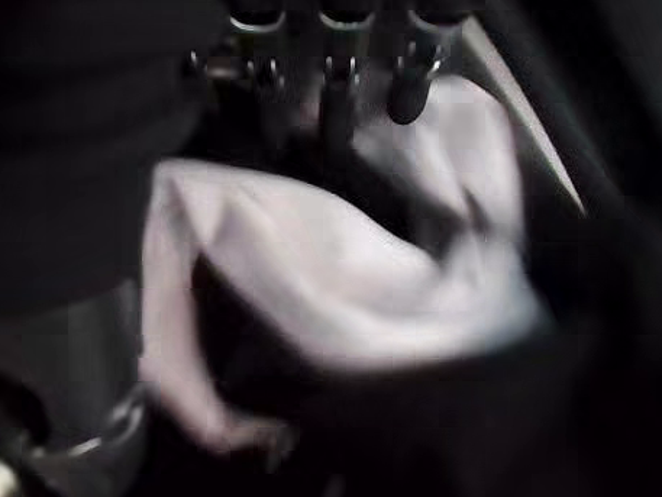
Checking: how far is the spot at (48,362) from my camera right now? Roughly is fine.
~8 cm
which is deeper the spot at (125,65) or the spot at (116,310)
the spot at (116,310)
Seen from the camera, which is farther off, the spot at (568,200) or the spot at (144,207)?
the spot at (568,200)
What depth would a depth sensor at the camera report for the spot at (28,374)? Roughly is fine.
~8 cm
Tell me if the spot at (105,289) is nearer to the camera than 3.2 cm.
no
